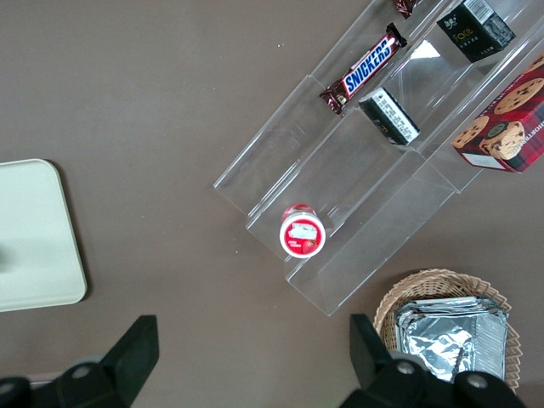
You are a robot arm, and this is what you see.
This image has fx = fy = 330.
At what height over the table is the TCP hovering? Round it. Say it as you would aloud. sixteen inches
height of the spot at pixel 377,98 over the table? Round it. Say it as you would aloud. six inches
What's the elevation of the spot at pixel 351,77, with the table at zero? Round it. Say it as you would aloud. two inches
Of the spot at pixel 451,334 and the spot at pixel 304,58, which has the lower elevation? the spot at pixel 304,58
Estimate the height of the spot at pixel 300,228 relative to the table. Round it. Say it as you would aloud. seven inches
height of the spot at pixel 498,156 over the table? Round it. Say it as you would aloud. nine inches
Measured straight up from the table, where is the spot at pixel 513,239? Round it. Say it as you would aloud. zero inches
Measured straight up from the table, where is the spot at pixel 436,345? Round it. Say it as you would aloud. two inches
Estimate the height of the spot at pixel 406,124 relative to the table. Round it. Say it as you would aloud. six inches
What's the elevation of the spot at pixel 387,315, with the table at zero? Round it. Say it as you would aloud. two inches
